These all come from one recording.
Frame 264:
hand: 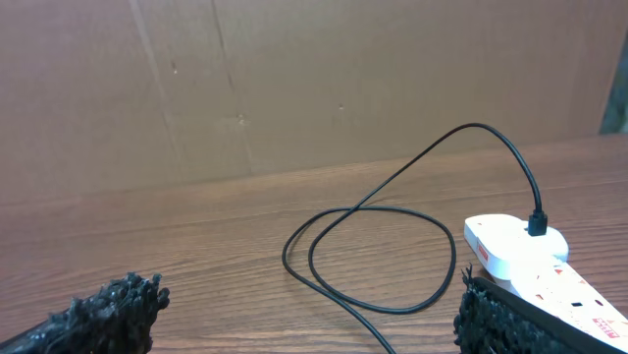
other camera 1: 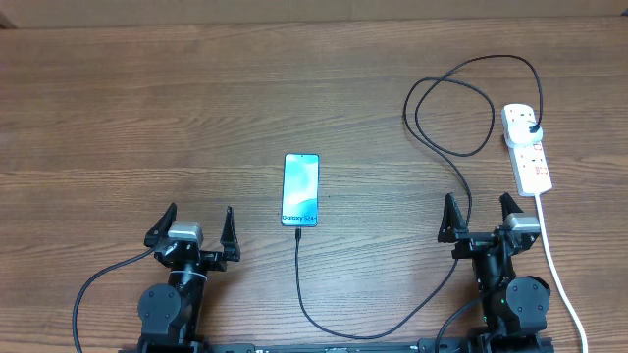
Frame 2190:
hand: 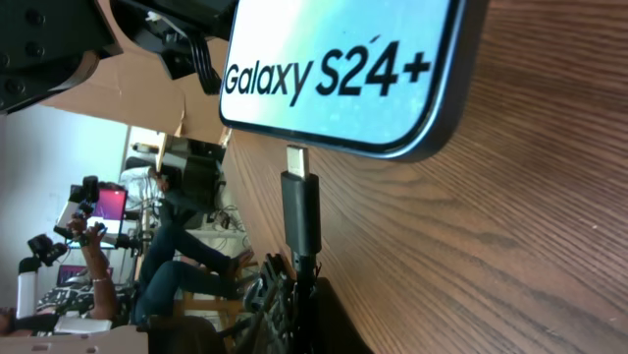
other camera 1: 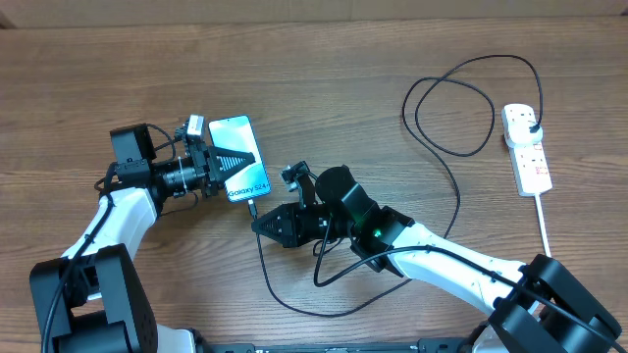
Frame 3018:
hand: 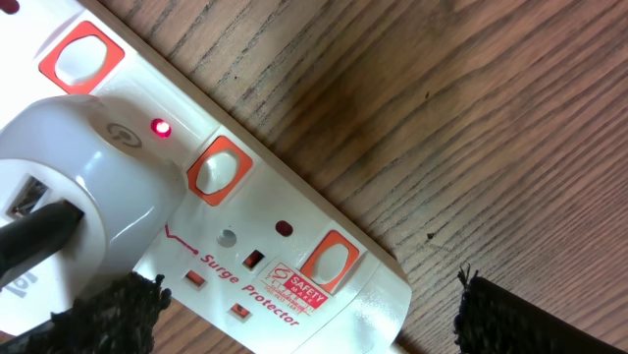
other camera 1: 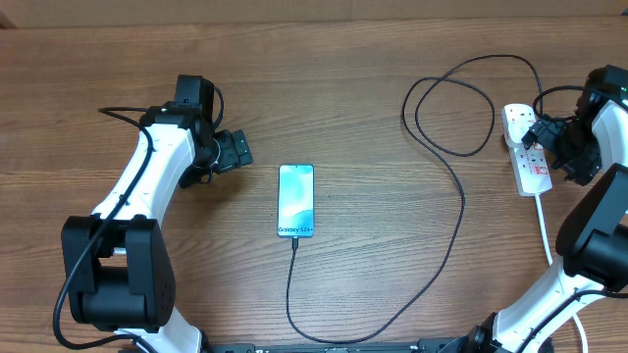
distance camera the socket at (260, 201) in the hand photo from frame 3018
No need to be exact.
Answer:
It's roughly 0.11 meters from the lens.
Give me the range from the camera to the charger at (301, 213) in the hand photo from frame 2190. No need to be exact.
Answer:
Looks like 0.09 meters.
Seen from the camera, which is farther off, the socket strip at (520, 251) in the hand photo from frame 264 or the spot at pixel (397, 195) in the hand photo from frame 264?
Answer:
That would be the spot at pixel (397, 195) in the hand photo from frame 264.
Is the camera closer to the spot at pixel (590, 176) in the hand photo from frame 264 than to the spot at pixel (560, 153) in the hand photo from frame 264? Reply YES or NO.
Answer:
YES
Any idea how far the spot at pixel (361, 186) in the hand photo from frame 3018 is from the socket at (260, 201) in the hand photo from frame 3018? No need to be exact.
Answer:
They're about 0.05 meters apart.
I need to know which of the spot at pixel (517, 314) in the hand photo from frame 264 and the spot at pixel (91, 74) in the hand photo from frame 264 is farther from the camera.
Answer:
Looks like the spot at pixel (91, 74) in the hand photo from frame 264.
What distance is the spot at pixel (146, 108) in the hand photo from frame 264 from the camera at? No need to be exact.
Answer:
Estimated at 0.60 meters.
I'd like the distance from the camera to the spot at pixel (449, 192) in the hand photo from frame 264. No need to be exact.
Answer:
Maybe 0.49 meters.
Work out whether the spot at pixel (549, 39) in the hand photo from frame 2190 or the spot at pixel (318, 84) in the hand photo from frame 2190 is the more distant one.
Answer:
The spot at pixel (549, 39) in the hand photo from frame 2190.
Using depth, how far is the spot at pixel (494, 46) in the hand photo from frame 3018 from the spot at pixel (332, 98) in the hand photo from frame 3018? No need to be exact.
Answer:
About 0.07 meters.
